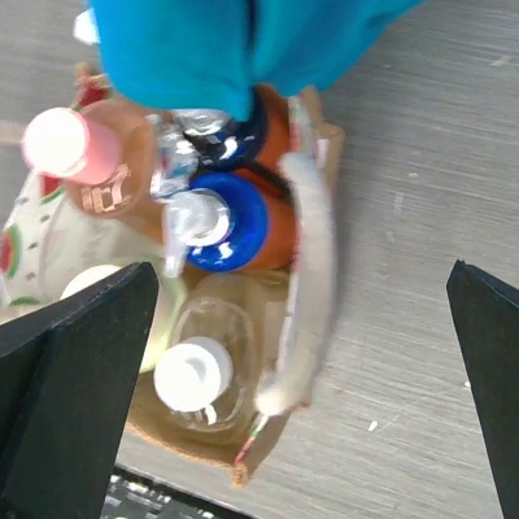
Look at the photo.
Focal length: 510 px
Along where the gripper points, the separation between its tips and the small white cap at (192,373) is 7 millimetres.
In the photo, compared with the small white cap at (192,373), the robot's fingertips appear higher.
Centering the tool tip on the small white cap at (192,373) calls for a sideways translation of 49 millimetres to the left.
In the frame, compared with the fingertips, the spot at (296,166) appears higher.
